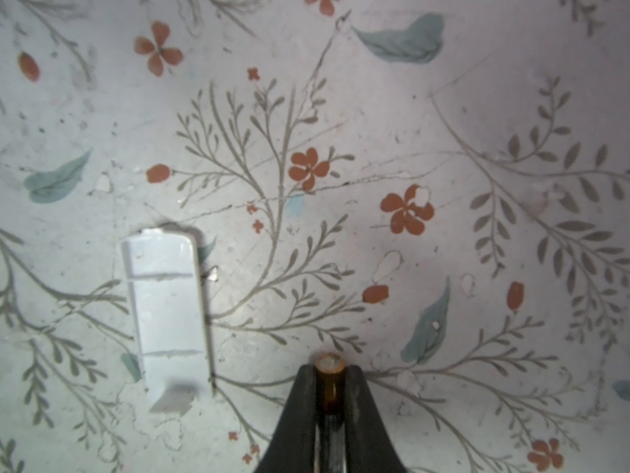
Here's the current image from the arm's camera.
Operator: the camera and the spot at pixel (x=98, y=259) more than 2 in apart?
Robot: yes
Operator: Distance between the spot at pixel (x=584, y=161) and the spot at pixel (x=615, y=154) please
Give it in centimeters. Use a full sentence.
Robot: The actual distance between the spot at pixel (x=584, y=161) and the spot at pixel (x=615, y=154) is close to 1.0 cm.
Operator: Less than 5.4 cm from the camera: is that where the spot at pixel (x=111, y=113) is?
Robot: no
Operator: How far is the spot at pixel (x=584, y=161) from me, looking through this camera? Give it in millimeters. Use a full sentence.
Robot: The range from the camera to the spot at pixel (x=584, y=161) is 81 mm.
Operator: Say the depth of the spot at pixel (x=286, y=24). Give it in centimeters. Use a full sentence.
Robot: The spot at pixel (x=286, y=24) has a depth from the camera of 8.1 cm.
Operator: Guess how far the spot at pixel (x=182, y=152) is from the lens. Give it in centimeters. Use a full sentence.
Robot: The spot at pixel (x=182, y=152) lies at roughly 8.9 cm from the camera.
